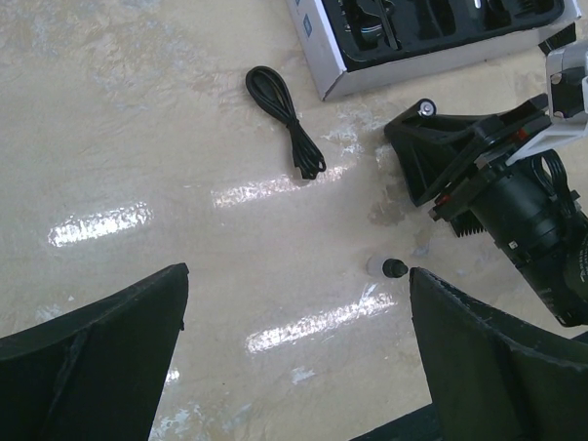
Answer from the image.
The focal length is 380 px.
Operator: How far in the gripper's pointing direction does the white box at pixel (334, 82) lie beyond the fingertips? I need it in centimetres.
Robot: Close to 21.0 cm.
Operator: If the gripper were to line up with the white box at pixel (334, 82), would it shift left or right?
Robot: Confirmed: right.
